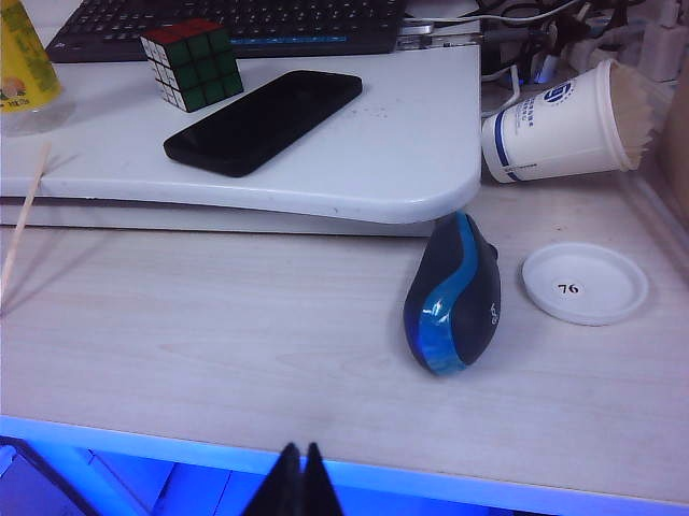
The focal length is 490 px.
claw tip to the black phone located at 265,120 distance: 30cm.
gripper-frame in-plane end effector move to the tipped paper cup located at 565,123: Right 14cm, up 4cm.
closer object to fingertips the white lid located at 585,282 vs the blue mouse located at 452,295: The blue mouse.
the stick located at 20,225 offset from gripper (L/R): Left 24cm.
the stick located at 20,225 axial distance ahead of gripper: 26cm.
